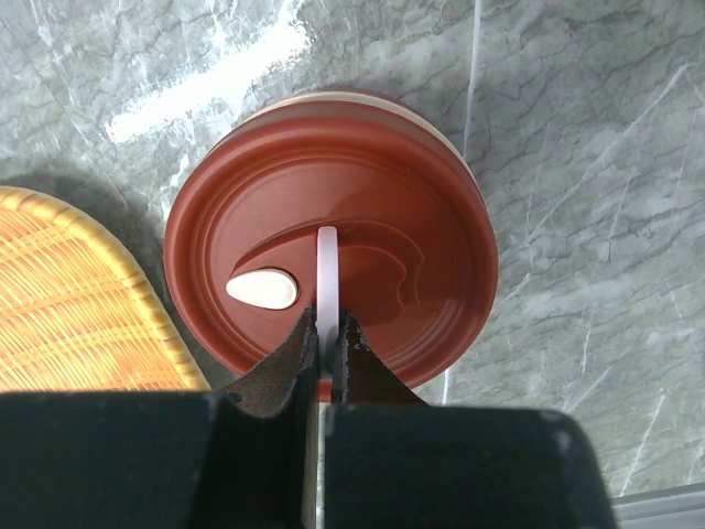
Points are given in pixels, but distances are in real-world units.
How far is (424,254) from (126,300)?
0.165 m

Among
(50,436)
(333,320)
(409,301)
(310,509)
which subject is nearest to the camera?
(50,436)

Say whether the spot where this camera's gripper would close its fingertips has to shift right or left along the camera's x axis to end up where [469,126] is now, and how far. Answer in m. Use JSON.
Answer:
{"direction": "right", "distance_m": 0.058}

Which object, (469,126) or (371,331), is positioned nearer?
(371,331)

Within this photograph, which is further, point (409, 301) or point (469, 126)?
point (469, 126)

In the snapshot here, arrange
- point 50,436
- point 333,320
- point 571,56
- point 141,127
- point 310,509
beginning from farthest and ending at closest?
point 141,127 > point 571,56 > point 333,320 > point 310,509 > point 50,436

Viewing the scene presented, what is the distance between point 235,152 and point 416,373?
101mm

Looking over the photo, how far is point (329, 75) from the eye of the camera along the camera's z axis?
0.183m

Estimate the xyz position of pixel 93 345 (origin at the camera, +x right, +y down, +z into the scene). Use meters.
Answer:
(-0.153, 0.046, 0.254)

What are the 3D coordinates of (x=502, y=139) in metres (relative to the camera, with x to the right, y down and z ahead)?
(0.067, -0.056, 0.190)

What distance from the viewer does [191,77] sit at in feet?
0.615

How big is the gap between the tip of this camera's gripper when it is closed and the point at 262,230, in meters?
0.038

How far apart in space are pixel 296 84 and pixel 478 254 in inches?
4.30

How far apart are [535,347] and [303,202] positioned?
172mm

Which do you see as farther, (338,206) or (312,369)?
(338,206)

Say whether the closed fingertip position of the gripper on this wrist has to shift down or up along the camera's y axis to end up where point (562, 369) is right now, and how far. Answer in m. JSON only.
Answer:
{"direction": "down", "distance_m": 0.041}

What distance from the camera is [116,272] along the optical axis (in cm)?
20.6

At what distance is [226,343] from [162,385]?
123mm

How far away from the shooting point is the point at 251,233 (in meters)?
0.140

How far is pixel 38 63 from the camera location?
18.9 centimetres

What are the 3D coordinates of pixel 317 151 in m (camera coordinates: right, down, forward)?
(-0.010, -0.034, 0.126)

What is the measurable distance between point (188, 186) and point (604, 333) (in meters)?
0.221

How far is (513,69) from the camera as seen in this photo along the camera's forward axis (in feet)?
0.579

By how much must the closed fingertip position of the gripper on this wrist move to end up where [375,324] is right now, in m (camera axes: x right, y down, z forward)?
(0.014, 0.003, 0.004)

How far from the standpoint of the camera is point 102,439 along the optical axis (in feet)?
0.104

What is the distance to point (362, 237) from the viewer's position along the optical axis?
138 millimetres

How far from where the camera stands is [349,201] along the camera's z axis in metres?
0.133
